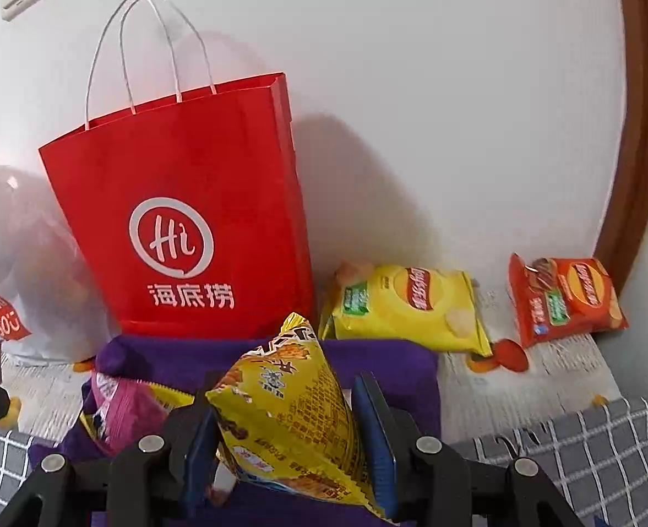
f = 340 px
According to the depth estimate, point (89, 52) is 27 cm from the camera.
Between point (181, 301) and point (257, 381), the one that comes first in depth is point (257, 381).
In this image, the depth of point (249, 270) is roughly 29 cm.
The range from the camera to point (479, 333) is 34 cm.
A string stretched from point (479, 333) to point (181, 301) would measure 32 cm.
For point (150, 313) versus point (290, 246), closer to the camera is point (290, 246).
